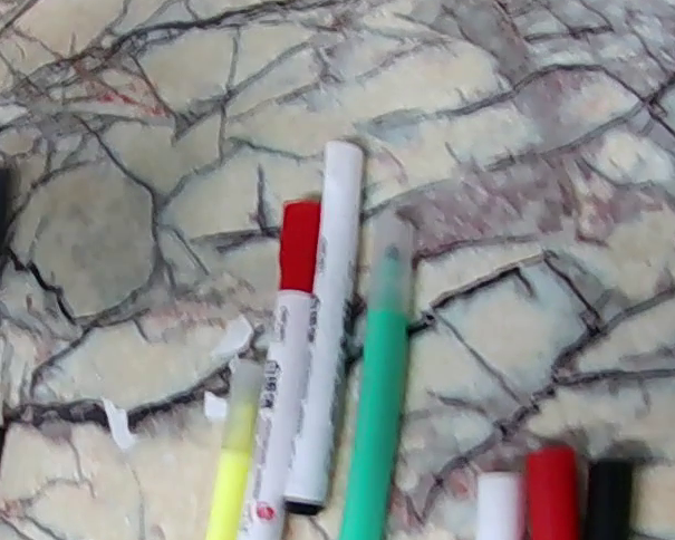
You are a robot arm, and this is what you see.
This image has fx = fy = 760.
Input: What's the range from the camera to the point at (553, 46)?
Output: 27.7 cm
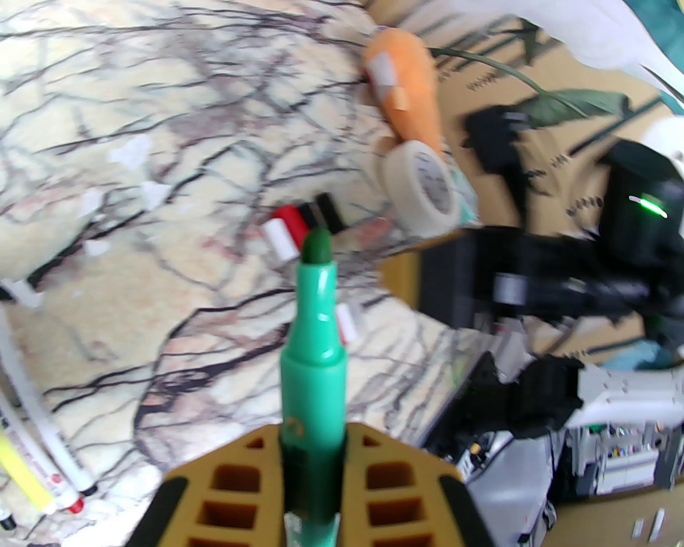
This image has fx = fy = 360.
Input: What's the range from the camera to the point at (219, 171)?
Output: 25.9 cm
